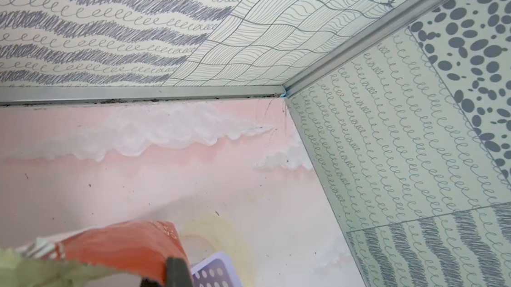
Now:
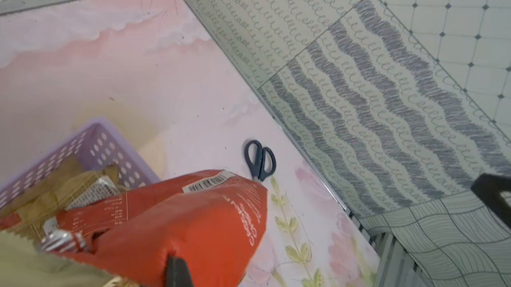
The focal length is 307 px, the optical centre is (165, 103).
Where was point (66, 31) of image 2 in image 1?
[190, 130]
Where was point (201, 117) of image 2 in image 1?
[293, 257]
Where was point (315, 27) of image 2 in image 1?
[436, 204]
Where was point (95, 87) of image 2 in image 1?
[204, 196]
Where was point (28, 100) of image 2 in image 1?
[149, 196]
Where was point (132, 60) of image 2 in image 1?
[240, 175]
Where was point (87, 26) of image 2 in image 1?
[208, 130]
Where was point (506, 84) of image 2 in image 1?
out of view
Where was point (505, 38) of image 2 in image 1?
out of view
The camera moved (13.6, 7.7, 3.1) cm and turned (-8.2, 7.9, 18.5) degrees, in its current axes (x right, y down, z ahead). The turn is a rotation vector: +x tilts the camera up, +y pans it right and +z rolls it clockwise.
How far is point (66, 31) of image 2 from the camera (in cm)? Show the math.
In image 1: (190, 130)
Lens distortion: small
With the camera's turn undone = (190, 130) rotated by (8.2, -7.9, -18.5) degrees = (148, 84)
Parallax in x = 148 − 66 = 82 px
Pixels from centre = 148 − 165 = -17 px
Depth = (focal length × move right − pixels from centre × move ahead) / parallax = (307 × 13.6 − (-17) × 3.1) / 82 = (4175.2 − (-52.7)) / 82 = 4227.9 / 82 = 51.6 cm
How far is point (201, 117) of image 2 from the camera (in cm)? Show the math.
In image 1: (293, 257)
Lens distortion: small, but non-square pixels can throw off triangulation
Depth by eye ≈ 56.3 cm
